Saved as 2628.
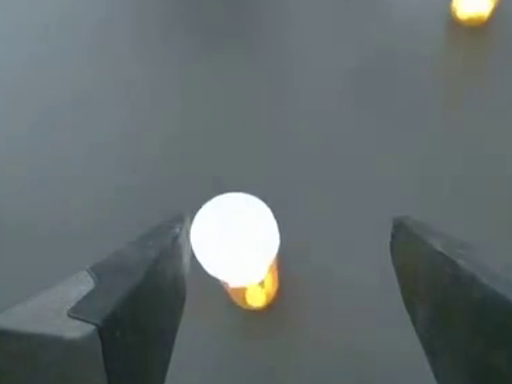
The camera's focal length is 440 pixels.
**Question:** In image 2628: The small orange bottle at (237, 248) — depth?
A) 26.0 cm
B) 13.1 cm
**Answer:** B) 13.1 cm

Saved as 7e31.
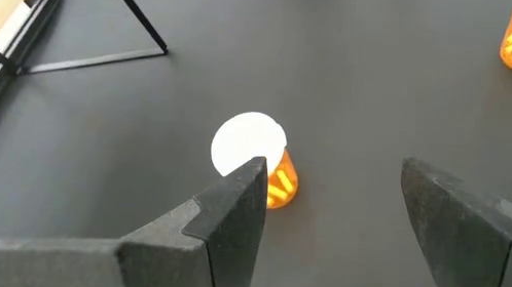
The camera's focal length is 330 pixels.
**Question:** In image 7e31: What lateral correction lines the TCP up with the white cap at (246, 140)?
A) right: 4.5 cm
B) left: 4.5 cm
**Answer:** B) left: 4.5 cm

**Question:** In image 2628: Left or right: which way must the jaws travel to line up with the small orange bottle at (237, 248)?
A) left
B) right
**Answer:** A) left

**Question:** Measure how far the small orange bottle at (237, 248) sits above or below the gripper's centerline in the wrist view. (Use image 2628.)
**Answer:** Down: 1.3 cm.

